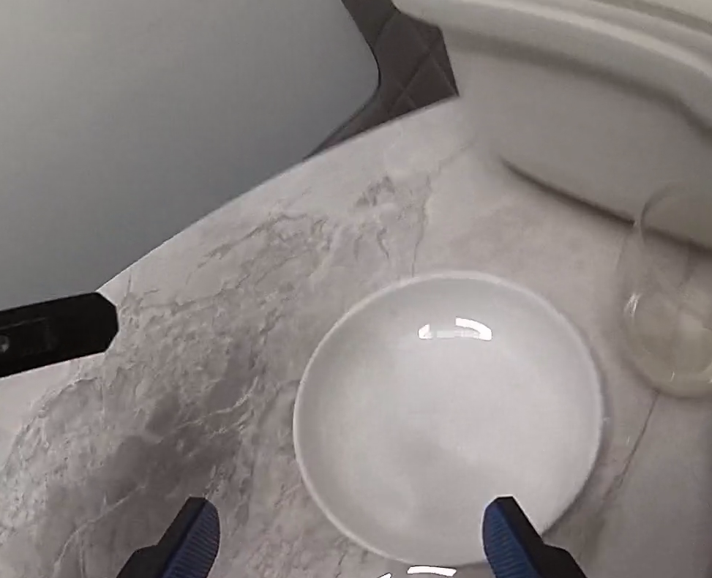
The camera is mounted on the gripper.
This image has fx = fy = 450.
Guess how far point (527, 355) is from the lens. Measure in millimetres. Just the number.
230
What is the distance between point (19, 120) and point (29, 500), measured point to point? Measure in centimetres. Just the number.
62.8
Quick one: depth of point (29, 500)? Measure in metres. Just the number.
0.289
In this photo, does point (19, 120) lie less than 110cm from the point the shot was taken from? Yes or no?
yes
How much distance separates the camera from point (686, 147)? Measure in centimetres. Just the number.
15.4
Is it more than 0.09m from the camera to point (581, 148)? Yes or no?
yes
